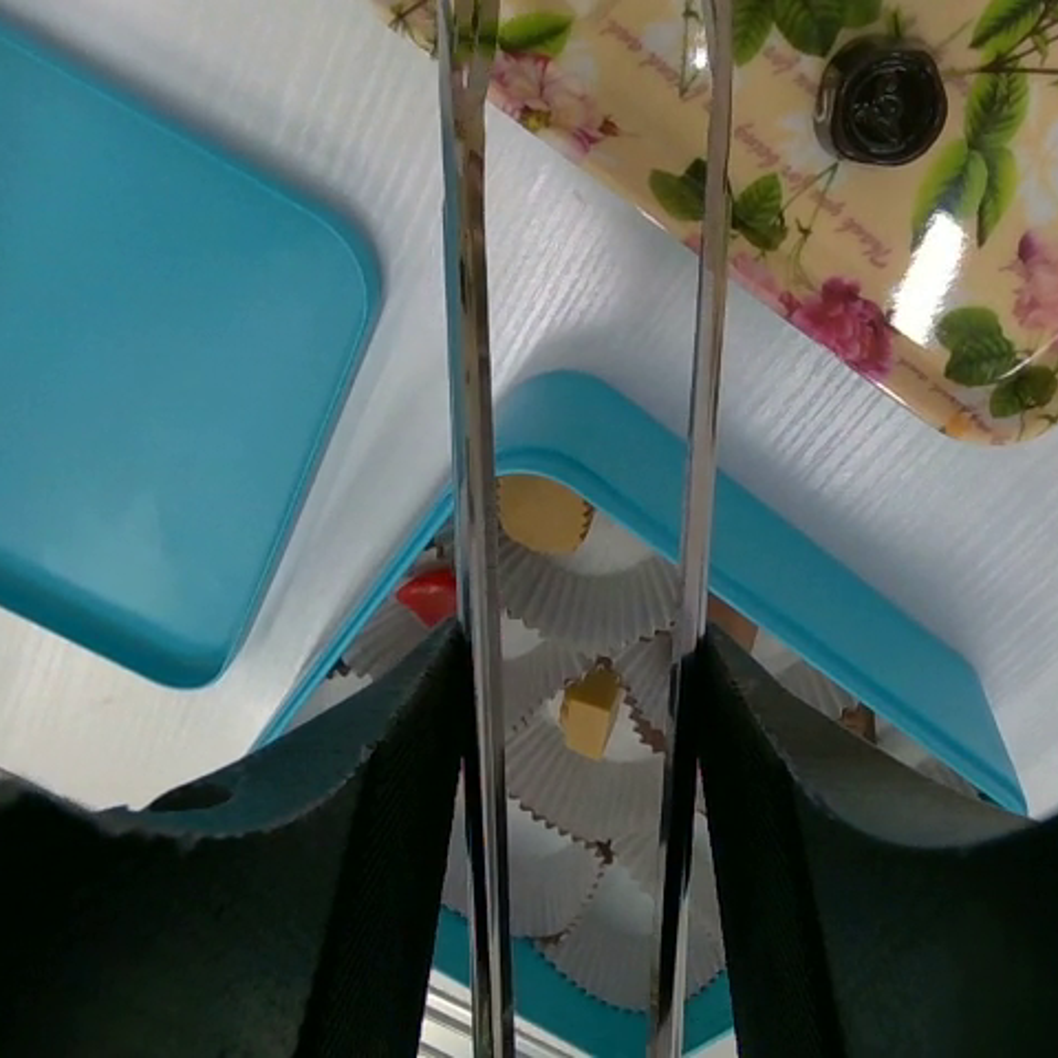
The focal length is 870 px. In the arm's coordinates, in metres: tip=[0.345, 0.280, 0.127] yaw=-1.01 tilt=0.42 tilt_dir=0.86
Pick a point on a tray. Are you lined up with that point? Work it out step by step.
Tray: pixel (115, 298)
Where the gripper would land: (617, 492)
Error right in the picture ≈ -0.153 m
Error up in the picture ≈ 0.029 m
Picture right, in the arm's axes = (cos(yaw), sin(yaw)) = (cos(-1.01), sin(-1.01)) = (0.532, -0.847)
Picture up, in the arm's axes = (-sin(yaw), cos(yaw)) = (0.847, 0.532)
Move = error right · picture right + error up · picture up = -0.153 · (0.532, -0.847) + 0.029 · (0.847, 0.532) = (-0.057, 0.145) m
Target = tip + move = (0.345, 0.280) + (-0.057, 0.145) = (0.288, 0.425) m
Distance to move = √((-0.057)² + 0.145²) = 0.156 m
Lined up (within 0.02 m)? 0.156 ≥ 0.02, so no
